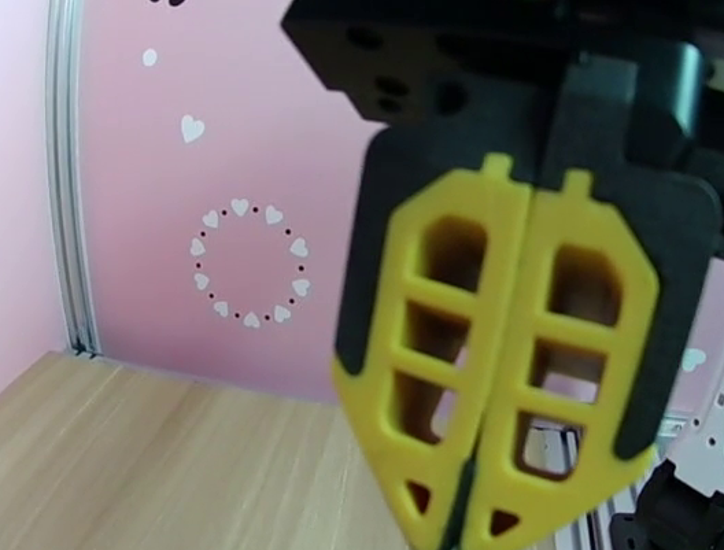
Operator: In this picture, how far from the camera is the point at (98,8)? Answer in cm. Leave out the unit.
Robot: 65.3
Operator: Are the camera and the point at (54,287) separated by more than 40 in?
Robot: no
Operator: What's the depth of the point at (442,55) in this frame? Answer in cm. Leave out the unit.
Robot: 8.3
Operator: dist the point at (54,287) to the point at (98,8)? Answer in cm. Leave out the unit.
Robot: 40.0
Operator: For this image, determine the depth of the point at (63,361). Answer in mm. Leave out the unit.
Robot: 721
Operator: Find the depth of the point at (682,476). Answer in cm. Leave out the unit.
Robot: 34.7
